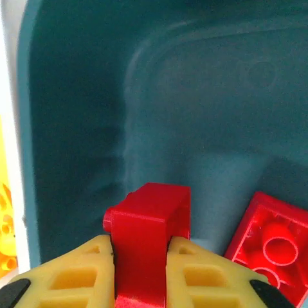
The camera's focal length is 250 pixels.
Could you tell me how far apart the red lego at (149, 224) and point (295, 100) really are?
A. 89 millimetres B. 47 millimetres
A.
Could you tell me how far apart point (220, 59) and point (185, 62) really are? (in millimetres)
16 millimetres
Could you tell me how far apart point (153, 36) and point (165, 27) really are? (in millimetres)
8 millimetres
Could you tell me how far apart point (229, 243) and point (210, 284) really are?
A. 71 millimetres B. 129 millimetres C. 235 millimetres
A.
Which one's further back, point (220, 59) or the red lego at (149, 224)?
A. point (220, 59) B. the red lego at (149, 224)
A.
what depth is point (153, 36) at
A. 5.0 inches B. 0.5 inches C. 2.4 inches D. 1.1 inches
A.
